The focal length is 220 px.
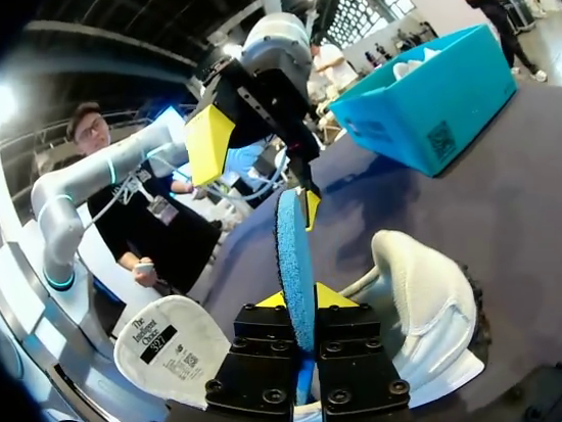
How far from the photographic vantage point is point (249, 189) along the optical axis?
3628 mm

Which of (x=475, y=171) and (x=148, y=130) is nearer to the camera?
(x=475, y=171)

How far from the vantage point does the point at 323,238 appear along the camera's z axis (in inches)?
14.03

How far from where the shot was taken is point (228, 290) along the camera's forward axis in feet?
1.62

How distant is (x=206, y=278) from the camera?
78.2 centimetres

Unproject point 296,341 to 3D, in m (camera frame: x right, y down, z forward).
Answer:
(0.005, 0.050, 0.072)

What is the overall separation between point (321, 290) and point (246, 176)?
3220 millimetres

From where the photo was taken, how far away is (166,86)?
5.32 m

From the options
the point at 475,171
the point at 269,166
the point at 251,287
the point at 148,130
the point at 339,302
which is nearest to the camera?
the point at 339,302

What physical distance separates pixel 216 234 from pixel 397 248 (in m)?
0.97

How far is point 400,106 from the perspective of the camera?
203 millimetres

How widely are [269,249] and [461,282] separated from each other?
1.475 ft

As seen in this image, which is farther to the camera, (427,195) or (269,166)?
(269,166)

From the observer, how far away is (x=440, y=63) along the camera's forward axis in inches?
6.70

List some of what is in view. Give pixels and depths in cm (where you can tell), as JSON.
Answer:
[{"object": "insole", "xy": [292, 250]}, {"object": "shoe", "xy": [422, 302], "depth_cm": 6.1}]

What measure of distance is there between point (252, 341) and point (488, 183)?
10.60 inches

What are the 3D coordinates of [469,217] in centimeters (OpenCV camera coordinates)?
(19.2, 0.8, 15.8)

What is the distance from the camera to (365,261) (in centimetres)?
24.6
